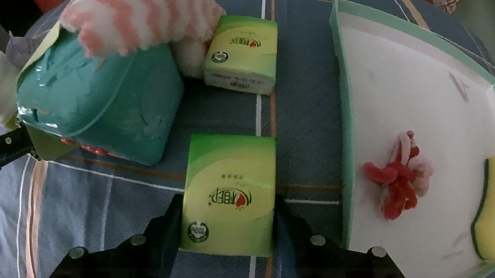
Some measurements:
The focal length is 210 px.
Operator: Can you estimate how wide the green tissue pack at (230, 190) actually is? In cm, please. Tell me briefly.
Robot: Somewhere near 4.5 cm.
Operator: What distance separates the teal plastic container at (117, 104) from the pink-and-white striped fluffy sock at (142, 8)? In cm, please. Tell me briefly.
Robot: Close to 4.0 cm.
